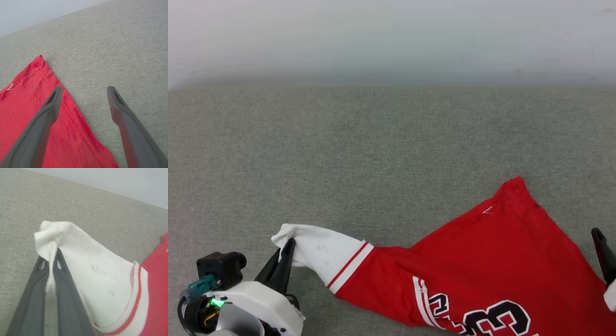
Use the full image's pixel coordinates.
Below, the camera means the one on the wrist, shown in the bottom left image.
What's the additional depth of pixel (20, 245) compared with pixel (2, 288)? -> Around 3.9 cm.
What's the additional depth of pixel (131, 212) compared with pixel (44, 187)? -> Around 9.3 cm.
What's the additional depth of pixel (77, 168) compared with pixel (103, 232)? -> Around 25.2 cm.
